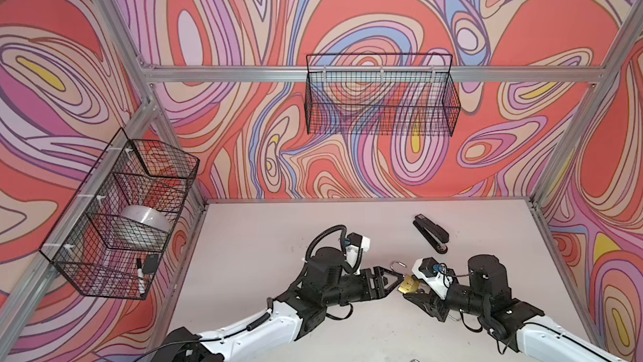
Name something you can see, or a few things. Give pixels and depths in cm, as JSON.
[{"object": "black stapler", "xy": [438, 237], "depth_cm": 108.4}, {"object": "white tape roll", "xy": [146, 226], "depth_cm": 70.8}]
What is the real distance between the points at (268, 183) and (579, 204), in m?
0.996
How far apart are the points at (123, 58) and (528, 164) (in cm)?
121.7
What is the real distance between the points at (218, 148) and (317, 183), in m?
0.337
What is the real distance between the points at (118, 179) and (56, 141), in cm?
12.9
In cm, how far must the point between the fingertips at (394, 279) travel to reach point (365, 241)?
11.2
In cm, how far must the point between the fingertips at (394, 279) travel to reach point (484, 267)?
21.5
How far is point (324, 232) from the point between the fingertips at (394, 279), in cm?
24.7
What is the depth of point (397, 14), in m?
0.856
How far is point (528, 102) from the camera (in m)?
1.028
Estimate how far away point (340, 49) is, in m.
0.910
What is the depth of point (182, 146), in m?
1.093
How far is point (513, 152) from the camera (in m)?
1.161
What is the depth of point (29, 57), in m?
0.615
